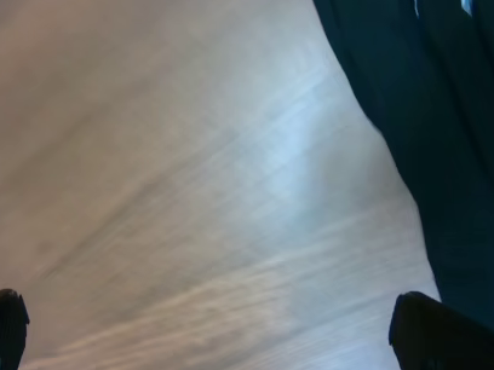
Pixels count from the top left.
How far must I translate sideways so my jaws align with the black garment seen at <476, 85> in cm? 18.7 right
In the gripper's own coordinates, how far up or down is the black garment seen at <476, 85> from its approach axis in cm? 1.0 up
